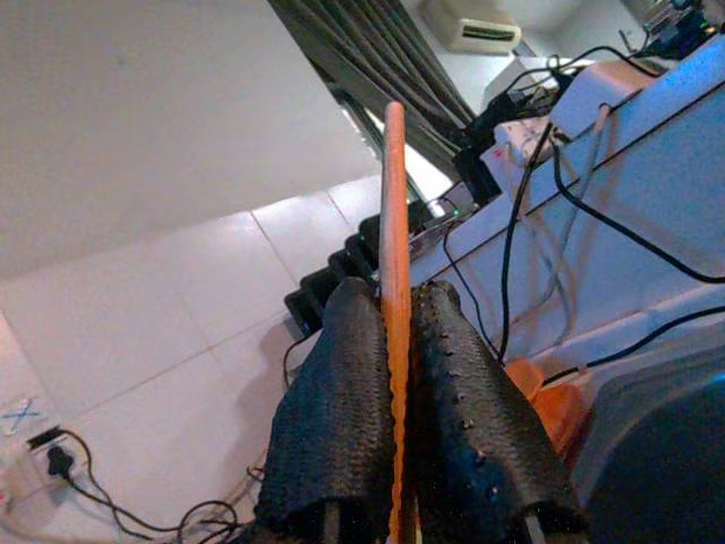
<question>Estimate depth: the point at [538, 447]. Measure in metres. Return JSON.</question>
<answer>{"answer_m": 0.059}</answer>
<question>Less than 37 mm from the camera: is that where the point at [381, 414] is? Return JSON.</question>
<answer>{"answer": false}</answer>
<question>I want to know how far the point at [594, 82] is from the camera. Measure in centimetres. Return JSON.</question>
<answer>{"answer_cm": 41.9}</answer>
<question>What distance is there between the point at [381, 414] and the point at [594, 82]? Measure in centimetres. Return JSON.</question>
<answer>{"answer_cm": 45.9}</answer>
